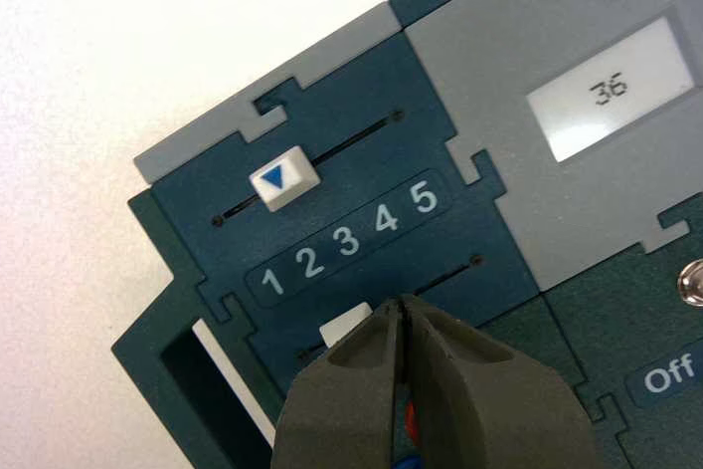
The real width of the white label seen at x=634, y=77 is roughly 2.4 cm.
